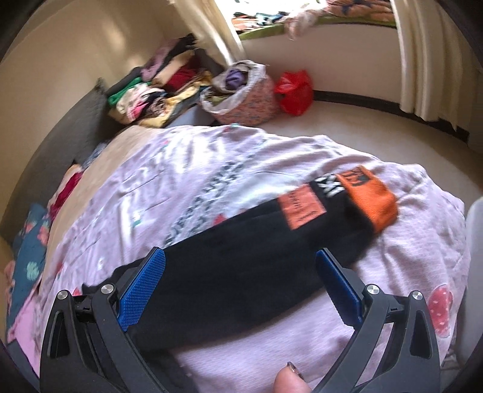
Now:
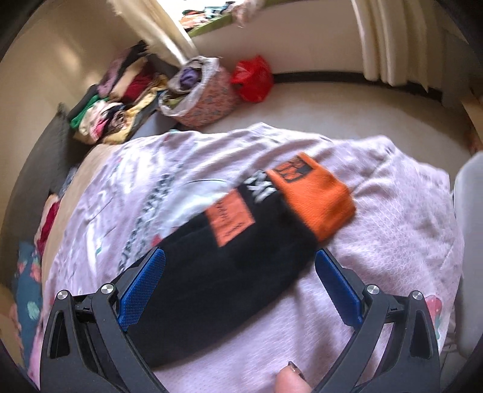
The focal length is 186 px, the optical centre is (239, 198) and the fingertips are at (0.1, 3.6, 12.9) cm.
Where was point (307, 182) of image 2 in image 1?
[366, 188]
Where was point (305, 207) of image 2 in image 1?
[365, 205]
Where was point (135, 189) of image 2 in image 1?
[192, 170]
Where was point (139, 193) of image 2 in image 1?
[197, 174]
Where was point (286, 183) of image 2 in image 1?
[351, 186]
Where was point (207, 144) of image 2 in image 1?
[277, 142]
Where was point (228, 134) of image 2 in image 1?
[294, 138]
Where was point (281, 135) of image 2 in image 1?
[341, 149]
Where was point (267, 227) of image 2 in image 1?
[335, 217]
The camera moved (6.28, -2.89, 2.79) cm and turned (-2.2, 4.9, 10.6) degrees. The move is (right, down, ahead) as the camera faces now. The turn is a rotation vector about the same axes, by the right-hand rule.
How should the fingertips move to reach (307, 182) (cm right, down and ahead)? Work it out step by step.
Match in image 1: (366, 188)
Lens distortion: too large to triangulate
Depth ≈ 15.4 cm
Right of the camera ≈ 5.8 cm
Down from the camera ≈ -1.4 cm
Offset = (right, down, depth) - fingertips = (5.8, -1.4, 15.4) - (0.1, 3.6, 12.9) = (5.7, -5.0, 2.5) cm
If I closed now, would that point be between the fingertips? no
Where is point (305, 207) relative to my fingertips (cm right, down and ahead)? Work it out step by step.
Match in image 1: (365, 205)
Lens distortion: too large to triangulate
Depth ≈ 14.1 cm
Right of the camera ≈ 5.2 cm
Down from the camera ≈ 0.7 cm
Offset = (right, down, depth) - fingertips = (5.2, 0.7, 14.1) - (0.1, 3.6, 12.9) = (5.1, -2.9, 1.2) cm
If I closed now, would that point be between the fingertips? no
